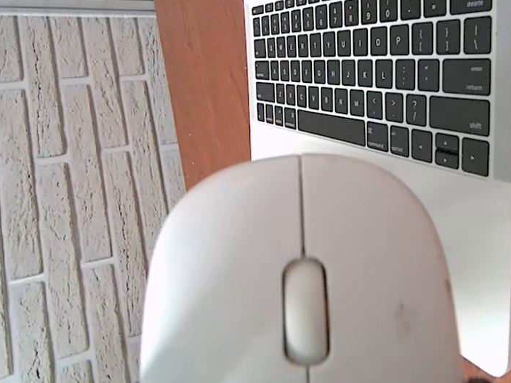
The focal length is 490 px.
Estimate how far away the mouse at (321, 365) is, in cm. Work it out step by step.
Physical size ≈ 5.4 cm
Opposite edges: (139, 365), (461, 365)
Apparent size = 461 - 139 = 322 px
Depth = focal length × physical size / apparent size = 490 × 5.4 / 322 = 8.2 cm
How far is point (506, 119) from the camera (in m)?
0.234
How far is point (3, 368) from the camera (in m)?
0.678
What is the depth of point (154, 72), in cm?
91.7
